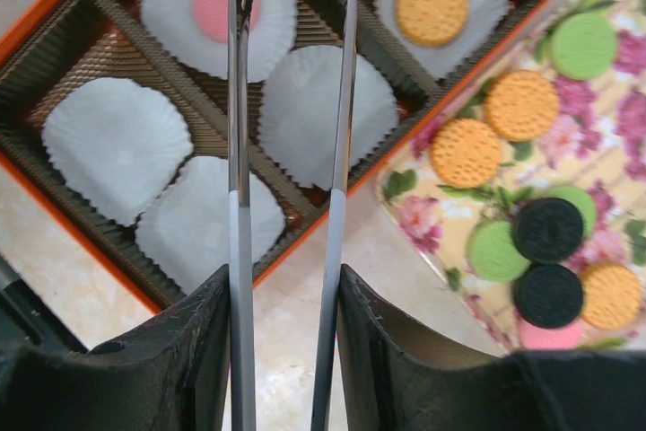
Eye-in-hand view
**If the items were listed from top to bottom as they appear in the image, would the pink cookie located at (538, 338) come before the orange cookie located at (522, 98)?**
no

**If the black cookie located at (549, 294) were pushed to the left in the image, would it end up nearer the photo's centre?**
yes

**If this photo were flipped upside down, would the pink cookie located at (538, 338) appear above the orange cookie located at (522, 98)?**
yes

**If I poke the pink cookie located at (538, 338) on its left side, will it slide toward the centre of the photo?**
no

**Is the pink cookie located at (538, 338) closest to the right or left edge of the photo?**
right

